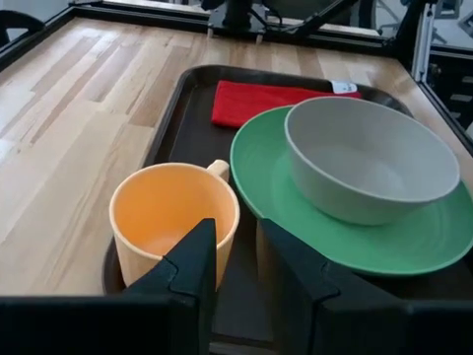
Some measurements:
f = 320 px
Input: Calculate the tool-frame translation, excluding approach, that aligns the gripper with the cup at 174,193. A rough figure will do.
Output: 0.04 m to the left, then 0.04 m down.
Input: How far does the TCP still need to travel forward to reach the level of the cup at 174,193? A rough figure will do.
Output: 0.14 m.
